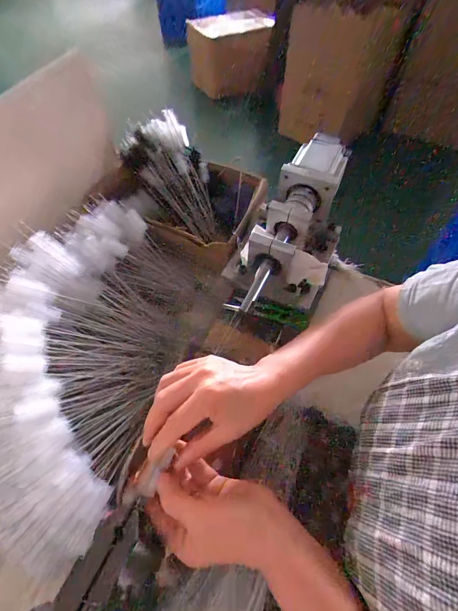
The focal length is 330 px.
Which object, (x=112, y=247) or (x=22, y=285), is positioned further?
(x=112, y=247)

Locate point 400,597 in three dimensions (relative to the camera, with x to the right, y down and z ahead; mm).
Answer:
(115, 195, 220)

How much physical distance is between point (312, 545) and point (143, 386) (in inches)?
10.96

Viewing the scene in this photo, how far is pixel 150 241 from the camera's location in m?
0.555

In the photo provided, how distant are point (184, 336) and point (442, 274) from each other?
1.159ft

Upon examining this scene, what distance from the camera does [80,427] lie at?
0.369 metres

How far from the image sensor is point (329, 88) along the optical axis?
0.599m

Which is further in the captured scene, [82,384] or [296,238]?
[296,238]

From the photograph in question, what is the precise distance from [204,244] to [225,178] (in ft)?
0.580

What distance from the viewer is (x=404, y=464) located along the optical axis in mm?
262

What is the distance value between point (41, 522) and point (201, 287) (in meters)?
0.366

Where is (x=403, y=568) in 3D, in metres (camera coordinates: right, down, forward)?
(0.120, 0.181, 0.226)

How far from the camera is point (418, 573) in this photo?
8.41 inches

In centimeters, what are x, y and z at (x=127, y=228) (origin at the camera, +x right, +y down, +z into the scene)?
(-16.9, -12.8, 54.6)

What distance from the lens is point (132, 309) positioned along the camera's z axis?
0.500 m

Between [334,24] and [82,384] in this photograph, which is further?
[334,24]

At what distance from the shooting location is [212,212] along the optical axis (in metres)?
0.638

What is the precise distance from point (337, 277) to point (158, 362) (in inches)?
14.33

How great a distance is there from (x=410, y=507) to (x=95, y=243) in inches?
18.90

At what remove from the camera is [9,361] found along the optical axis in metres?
0.334

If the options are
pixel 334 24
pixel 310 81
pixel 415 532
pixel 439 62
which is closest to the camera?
pixel 415 532

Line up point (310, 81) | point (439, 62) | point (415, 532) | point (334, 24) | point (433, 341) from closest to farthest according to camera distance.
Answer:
1. point (415, 532)
2. point (433, 341)
3. point (439, 62)
4. point (334, 24)
5. point (310, 81)

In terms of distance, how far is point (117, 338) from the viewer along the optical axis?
1.523 ft
